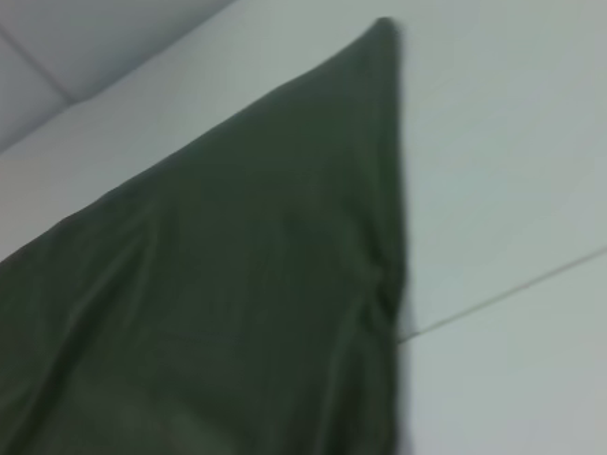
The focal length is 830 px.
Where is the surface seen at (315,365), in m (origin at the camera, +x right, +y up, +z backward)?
(0.006, -0.066, -0.397)

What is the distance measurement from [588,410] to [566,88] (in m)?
0.194

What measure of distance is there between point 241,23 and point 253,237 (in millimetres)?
371

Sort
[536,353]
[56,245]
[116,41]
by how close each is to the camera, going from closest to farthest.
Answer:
[536,353] → [56,245] → [116,41]

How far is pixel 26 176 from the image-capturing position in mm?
917

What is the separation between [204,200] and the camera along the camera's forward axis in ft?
1.972

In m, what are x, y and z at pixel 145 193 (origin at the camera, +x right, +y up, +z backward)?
(-0.128, 0.028, -0.677)

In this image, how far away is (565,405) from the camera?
30.0 centimetres

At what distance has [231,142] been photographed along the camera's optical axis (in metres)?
0.640

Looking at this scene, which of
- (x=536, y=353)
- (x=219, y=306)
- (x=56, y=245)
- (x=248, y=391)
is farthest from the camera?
(x=56, y=245)

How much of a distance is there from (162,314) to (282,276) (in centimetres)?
9.9

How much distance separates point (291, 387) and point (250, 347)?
5.1 cm

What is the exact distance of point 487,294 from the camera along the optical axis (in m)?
0.362

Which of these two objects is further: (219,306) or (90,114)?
(90,114)

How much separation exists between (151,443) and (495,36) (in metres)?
0.311

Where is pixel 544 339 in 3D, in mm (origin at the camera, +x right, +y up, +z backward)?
(96, -45, -326)

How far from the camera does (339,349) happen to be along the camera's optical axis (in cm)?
39.3

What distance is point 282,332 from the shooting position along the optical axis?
0.432 metres

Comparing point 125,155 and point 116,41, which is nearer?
point 125,155

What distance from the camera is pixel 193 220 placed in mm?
590

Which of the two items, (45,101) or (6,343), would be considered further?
(45,101)

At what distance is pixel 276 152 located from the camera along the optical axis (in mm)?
580

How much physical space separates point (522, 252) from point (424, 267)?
5.3 cm
